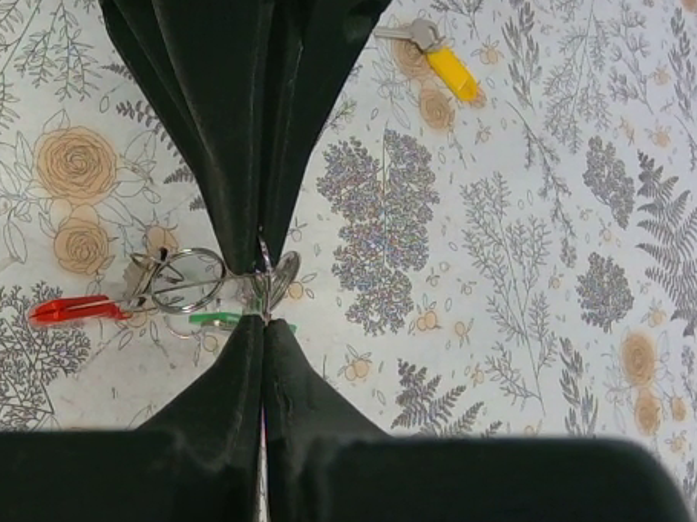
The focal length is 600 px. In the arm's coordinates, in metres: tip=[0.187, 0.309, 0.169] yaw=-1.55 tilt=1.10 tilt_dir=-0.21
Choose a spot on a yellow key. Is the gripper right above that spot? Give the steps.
Yellow key: pixel (443, 63)
Spot straight below the gripper: (132, 350)
Gap right in the image: about 0.198 m
Gap up in the image: about 0.193 m
Image right, in the arm's axes = (cos(yaw), sin(yaw)) = (cos(-1.55), sin(-1.55)) = (0.021, -1.000)
Image up, in the arm's axes = (-sin(yaw), cos(yaw)) = (1.000, 0.021)
Move = gap right * image right + gap up * image up = 0.198 * (0.021, -1.000) + 0.193 * (1.000, 0.021) = (0.197, -0.194) m
New position = tip + move = (0.187, 0.309) + (0.197, -0.194) = (0.384, 0.115) m
Length of the move = sqrt(0.197^2 + (-0.194)^2) = 0.276 m
Lined up (within 0.02 m)? 0.276 >= 0.02, so no
